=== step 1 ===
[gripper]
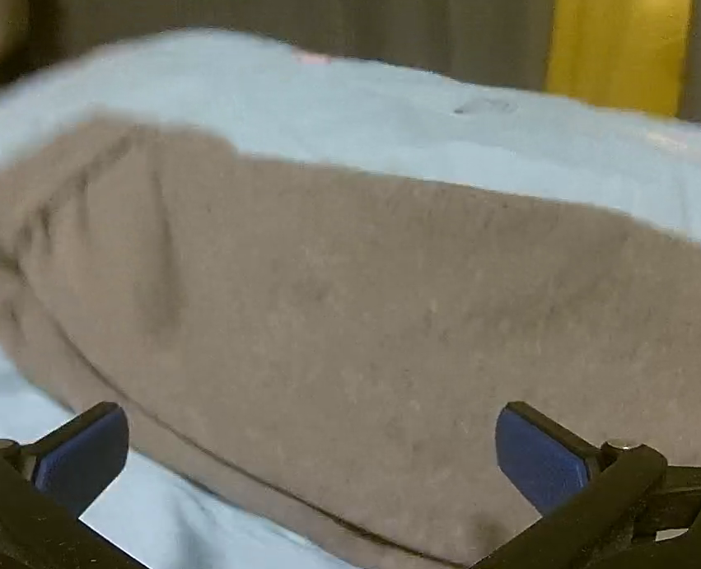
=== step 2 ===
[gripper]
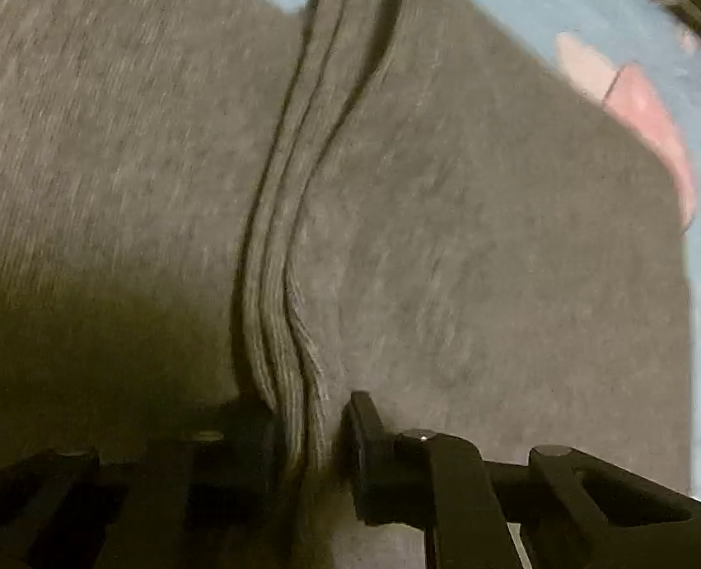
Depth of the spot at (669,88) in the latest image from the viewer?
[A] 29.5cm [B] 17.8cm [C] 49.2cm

[C] 49.2cm

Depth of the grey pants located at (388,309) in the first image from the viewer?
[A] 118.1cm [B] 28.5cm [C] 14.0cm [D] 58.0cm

[B] 28.5cm

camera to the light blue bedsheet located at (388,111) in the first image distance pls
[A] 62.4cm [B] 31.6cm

[A] 62.4cm

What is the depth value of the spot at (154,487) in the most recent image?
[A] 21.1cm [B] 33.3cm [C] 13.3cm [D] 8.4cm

[D] 8.4cm

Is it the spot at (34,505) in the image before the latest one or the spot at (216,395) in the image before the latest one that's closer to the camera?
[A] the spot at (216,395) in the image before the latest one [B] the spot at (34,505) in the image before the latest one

[B] the spot at (34,505) in the image before the latest one

